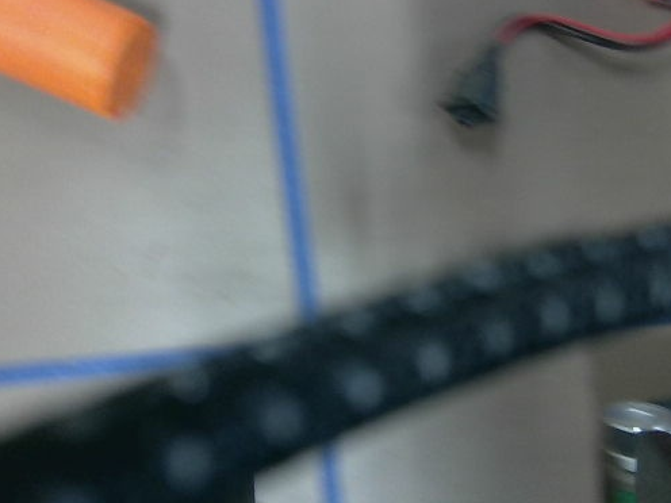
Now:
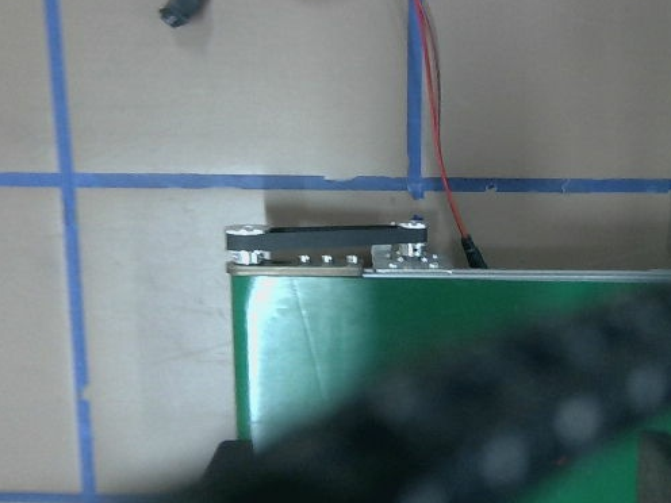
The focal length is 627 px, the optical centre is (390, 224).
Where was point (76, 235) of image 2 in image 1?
hidden
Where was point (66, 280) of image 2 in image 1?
[315, 485]
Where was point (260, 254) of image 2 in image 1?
hidden
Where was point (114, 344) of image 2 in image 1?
out of view
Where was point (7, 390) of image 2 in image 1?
out of view
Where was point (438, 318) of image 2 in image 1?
out of view
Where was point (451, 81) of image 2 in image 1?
out of view
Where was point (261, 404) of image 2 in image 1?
out of view
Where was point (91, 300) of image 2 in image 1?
out of view
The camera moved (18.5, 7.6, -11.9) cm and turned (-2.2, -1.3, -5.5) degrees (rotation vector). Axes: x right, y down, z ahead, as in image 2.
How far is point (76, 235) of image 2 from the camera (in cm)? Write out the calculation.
In image 1: hidden, so can't triangulate
Estimated depth ≈ 43.7 cm
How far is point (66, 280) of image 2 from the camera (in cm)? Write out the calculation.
In image 1: (315, 485)
Lens distortion: small
With the camera's turn undone = (315, 485) rotated by (2.2, 1.3, 5.5) degrees = (307, 449)
Shift in x = 307 - 66 = 241 px
Pixels from centre = 307 - 390 = -83 px
Depth = (focal length × move right - pixels from centre × move ahead) / shift = (627 × 18.5 - (-83) × (-11.9)) / 241 = (11599.5 - 987.7) / 241 = 10611.8 / 241 = 44.0 cm
